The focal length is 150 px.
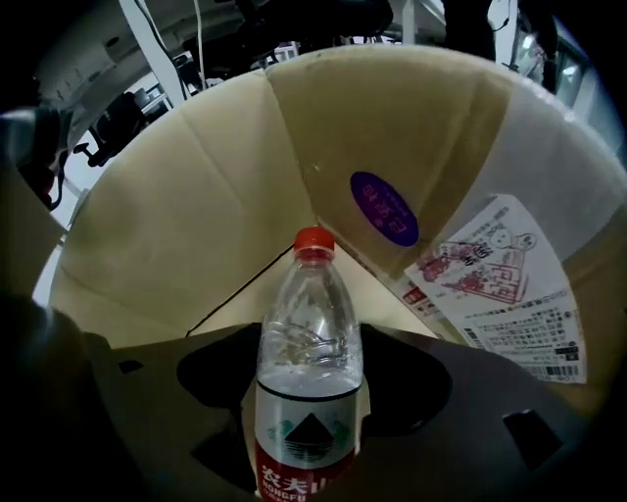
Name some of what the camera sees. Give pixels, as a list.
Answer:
- bottle [308, 373]
- box walls [176, 226]

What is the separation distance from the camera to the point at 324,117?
0.055 m

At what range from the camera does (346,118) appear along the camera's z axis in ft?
0.156

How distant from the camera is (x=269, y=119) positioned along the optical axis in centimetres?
7.7

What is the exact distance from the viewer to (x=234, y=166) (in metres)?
0.087

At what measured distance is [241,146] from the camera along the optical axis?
0.267 ft

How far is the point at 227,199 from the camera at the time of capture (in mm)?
98

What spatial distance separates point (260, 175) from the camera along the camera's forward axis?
0.101 metres

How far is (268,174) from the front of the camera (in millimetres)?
104
